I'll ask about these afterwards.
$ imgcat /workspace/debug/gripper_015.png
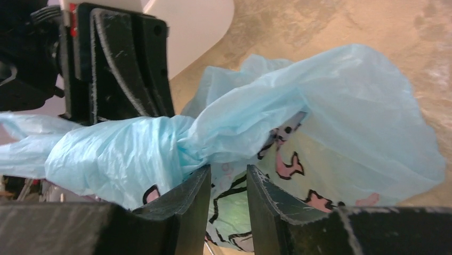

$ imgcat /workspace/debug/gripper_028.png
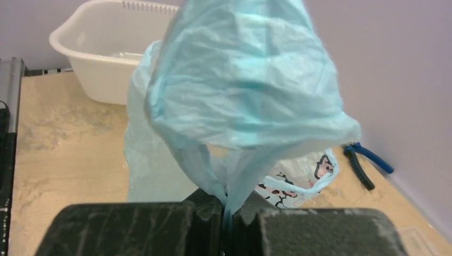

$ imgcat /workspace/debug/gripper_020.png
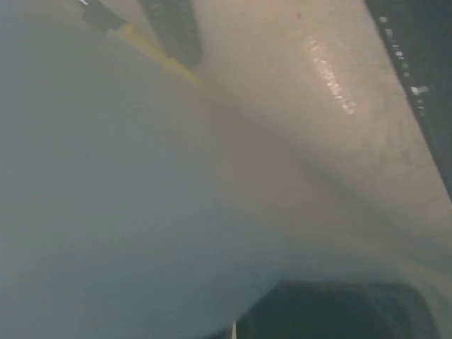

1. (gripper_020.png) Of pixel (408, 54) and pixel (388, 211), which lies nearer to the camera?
pixel (408, 54)
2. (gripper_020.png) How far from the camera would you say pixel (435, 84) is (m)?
0.186
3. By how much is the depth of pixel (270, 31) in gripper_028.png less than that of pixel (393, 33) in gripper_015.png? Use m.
0.171
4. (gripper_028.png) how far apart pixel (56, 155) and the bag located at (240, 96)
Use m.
0.498
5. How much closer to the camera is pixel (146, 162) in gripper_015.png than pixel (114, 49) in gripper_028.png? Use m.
0.527
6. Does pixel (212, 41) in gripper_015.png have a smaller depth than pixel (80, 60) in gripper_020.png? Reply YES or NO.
NO.
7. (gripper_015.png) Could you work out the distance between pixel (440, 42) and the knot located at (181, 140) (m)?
0.256
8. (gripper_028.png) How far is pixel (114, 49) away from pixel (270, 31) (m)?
0.705
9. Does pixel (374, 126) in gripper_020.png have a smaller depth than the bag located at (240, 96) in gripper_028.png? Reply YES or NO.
NO.
